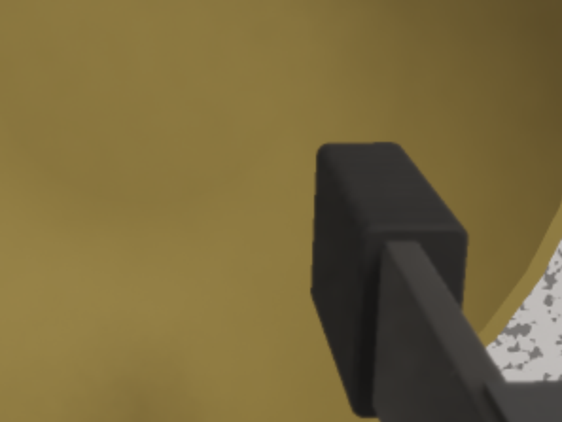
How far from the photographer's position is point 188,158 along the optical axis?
0.223 meters

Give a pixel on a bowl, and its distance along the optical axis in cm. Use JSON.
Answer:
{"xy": [146, 40], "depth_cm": 21.4}

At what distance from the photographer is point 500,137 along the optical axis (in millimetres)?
208

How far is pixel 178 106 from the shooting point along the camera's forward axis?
0.220 m

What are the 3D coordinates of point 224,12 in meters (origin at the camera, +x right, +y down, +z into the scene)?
(-0.011, -0.038, 0.214)

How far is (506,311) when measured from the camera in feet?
0.670

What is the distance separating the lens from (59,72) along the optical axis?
215mm

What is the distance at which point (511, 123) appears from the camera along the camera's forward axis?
8.12 inches

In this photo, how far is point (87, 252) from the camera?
22.6 centimetres

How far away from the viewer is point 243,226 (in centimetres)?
22.9
